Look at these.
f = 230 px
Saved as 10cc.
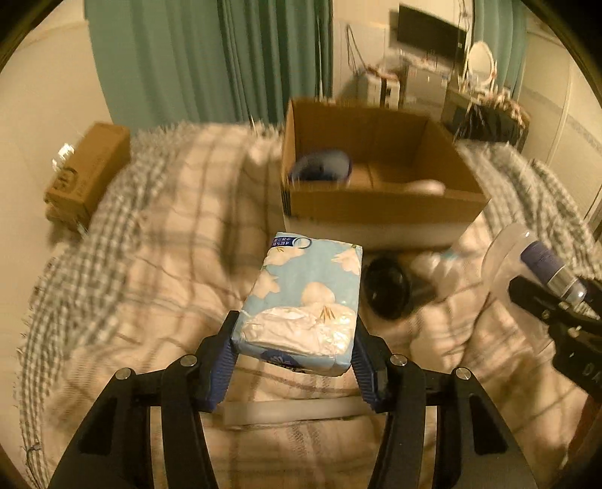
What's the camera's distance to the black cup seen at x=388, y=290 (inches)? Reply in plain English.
I'd say 7.9 inches.

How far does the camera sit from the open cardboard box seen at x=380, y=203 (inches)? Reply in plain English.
The open cardboard box seen at x=380, y=203 sits about 7.2 inches away.

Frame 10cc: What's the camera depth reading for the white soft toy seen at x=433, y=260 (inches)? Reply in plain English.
About 8.2 inches.

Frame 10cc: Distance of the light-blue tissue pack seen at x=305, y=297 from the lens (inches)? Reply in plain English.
The light-blue tissue pack seen at x=305, y=297 sits about 3.9 inches away.

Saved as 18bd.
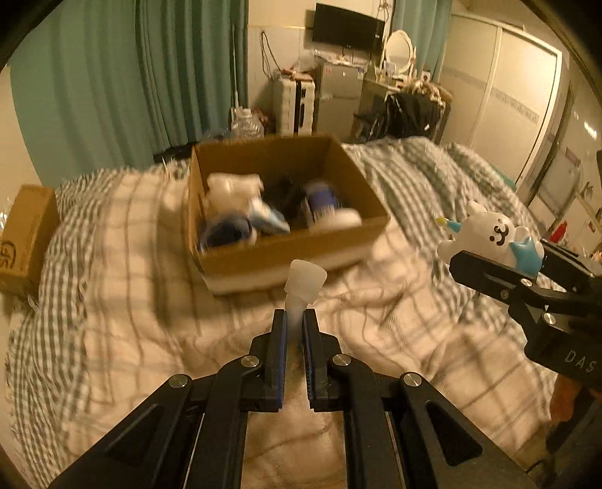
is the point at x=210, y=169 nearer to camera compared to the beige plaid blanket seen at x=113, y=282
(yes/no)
no

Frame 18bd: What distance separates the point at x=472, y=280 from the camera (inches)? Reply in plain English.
I'd say 3.7 inches.

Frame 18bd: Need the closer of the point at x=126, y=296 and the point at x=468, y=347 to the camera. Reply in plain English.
Closer: the point at x=468, y=347

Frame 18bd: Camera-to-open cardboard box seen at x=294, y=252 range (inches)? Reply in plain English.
9.0 inches or so.

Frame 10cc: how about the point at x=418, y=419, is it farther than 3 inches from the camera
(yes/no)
no

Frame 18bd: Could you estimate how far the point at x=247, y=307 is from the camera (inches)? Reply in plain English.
Depth: 11.0 inches.

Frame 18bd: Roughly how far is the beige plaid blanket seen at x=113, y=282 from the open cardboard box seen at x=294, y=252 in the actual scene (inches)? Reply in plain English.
It's about 9.3 inches.

